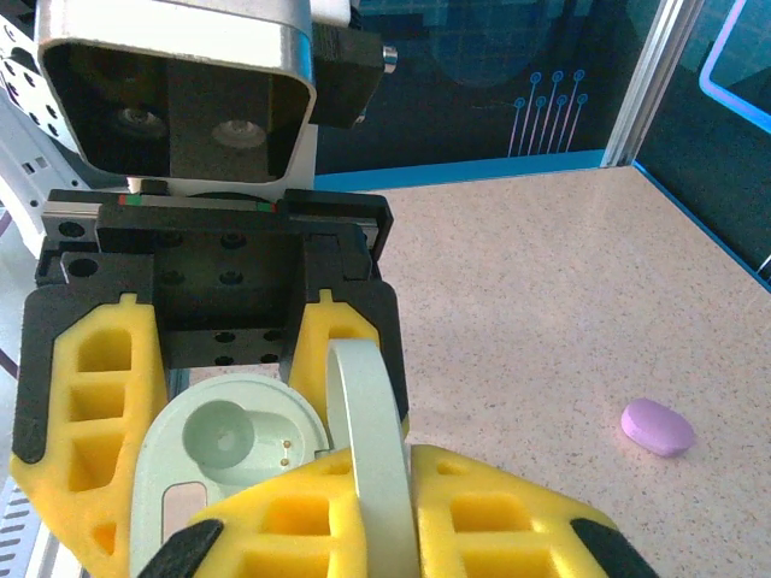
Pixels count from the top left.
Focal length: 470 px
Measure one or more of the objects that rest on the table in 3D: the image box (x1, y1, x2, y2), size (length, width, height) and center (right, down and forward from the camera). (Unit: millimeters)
purple oval object: [622, 399, 695, 458], [58, 41, 27], [250, 134, 434] mm

